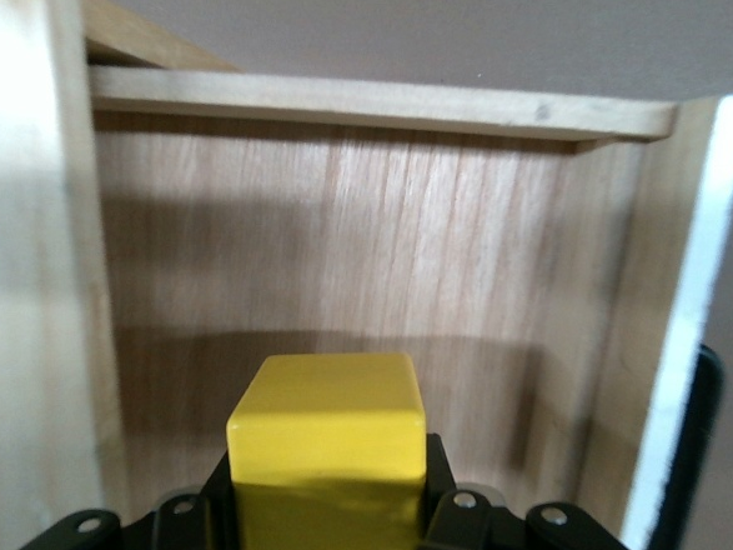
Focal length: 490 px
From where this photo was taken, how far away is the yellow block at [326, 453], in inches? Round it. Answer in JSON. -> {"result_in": 5}
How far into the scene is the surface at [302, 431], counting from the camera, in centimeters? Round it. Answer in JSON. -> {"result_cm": 12}
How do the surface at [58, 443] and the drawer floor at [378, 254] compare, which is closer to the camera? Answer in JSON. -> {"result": "surface at [58, 443]"}
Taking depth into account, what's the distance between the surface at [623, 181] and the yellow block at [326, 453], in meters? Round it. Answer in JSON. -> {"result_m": 0.12}
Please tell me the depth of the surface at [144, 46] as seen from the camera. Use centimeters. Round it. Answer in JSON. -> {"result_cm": 13}
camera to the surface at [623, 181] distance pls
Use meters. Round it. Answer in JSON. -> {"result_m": 0.15}
